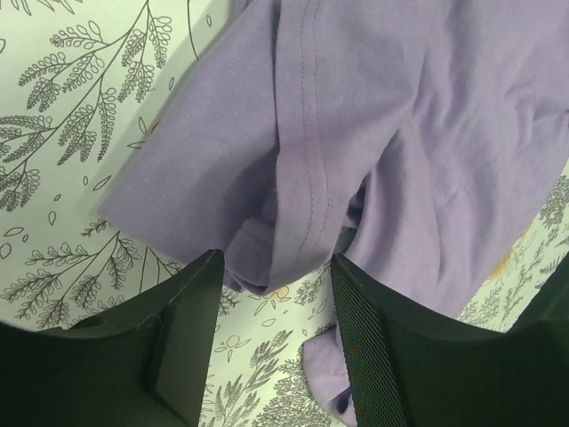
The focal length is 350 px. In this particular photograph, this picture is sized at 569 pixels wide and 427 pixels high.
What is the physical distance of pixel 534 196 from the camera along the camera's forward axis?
0.843ft

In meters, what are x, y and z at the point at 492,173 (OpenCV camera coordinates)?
(0.137, -0.028, 0.220)

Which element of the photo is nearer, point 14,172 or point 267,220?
point 14,172

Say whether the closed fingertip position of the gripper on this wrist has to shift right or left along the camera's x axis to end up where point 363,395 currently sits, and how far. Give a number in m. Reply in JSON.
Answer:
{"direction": "right", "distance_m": 0.024}

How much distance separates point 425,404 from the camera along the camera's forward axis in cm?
5.9

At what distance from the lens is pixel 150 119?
146 mm

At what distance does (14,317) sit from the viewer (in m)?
0.148

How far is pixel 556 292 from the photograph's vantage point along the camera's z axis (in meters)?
0.400

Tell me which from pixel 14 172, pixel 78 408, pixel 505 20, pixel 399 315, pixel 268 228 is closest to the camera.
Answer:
pixel 78 408

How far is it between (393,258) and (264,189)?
7.8cm

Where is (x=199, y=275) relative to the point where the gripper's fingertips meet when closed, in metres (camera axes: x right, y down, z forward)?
(-0.024, 0.001, -0.037)

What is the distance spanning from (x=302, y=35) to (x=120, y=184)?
0.325ft

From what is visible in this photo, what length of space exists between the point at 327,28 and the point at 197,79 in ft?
0.198

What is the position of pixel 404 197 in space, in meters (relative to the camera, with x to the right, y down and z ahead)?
(0.065, -0.010, 0.179)

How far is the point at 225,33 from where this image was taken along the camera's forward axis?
140 millimetres

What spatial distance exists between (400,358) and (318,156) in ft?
0.334

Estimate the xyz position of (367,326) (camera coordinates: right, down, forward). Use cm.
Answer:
(2.3, 2.8, 8.8)

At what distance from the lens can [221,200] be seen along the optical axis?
0.164m

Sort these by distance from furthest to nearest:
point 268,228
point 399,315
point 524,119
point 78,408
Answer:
point 524,119, point 268,228, point 399,315, point 78,408

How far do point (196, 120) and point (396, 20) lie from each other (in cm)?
9.9

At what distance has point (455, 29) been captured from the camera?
19.9 centimetres

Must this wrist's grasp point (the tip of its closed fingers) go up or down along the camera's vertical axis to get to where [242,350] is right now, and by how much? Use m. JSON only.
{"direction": "down", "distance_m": 0.064}

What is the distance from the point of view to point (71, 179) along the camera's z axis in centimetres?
14.0

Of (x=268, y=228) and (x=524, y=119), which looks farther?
(x=524, y=119)

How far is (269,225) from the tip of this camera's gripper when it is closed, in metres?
0.025

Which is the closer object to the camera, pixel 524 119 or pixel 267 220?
pixel 267 220

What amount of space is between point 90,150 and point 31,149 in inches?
0.78
